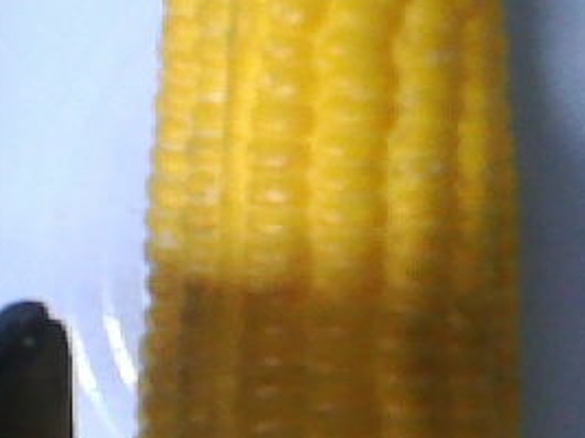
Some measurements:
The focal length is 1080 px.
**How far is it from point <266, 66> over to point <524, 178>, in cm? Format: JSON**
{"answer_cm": 5.6}

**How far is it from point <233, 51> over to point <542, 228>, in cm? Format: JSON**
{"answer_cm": 6.1}

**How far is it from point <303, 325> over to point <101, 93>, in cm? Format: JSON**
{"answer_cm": 7.2}

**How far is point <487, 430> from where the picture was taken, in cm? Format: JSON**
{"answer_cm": 12.5}

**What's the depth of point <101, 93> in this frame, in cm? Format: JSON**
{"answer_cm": 17.5}

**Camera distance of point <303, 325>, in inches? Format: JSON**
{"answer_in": 4.7}

